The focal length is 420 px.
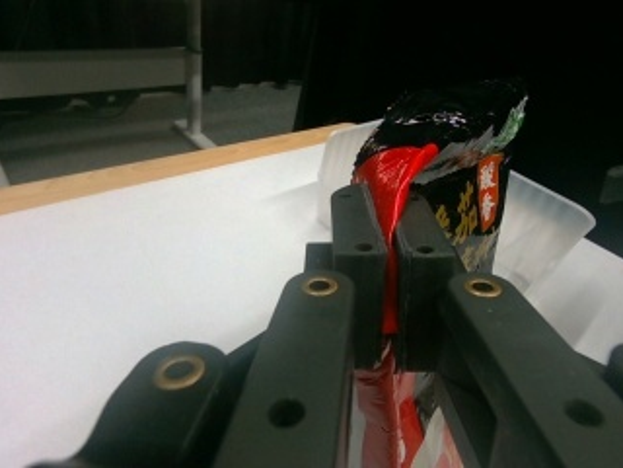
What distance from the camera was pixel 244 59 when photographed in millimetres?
2366

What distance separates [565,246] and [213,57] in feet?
7.39

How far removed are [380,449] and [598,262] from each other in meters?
0.48

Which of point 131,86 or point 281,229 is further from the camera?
point 131,86

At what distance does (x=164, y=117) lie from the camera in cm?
206.8

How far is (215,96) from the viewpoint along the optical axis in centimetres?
237.4

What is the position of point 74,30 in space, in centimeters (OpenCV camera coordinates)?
(-90.7, -78.6, 170.3)

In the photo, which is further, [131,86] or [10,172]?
[131,86]

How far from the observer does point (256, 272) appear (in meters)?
0.38

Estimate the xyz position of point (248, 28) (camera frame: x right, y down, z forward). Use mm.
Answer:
(-331, -1095, 2281)

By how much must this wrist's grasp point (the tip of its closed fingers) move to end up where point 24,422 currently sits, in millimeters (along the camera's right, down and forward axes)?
(-179, 103, 138)

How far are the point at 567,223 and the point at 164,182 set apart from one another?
0.41 meters

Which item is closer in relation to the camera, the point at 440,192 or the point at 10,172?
the point at 440,192

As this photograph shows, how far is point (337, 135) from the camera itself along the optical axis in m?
0.42

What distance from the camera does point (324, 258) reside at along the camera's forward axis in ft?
0.31

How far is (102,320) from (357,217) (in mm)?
275

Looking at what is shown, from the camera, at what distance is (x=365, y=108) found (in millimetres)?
1404

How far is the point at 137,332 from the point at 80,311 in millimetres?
45

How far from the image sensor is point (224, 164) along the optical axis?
527mm

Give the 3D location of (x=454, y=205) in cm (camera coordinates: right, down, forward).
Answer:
(4.8, -0.9, 13.7)

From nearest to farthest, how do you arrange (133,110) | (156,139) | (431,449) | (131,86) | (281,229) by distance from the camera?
1. (431,449)
2. (281,229)
3. (131,86)
4. (156,139)
5. (133,110)

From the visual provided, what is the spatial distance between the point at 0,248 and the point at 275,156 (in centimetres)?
30.7

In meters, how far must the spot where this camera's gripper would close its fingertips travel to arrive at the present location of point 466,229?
0.05

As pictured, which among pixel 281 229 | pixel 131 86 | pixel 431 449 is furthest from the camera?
pixel 131 86

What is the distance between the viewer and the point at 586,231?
339 millimetres

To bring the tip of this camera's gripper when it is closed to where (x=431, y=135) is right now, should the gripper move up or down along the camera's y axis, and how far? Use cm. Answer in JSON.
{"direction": "up", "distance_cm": 2.9}

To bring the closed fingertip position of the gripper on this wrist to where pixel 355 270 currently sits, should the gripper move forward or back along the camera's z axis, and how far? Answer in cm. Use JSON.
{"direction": "back", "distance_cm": 2.9}
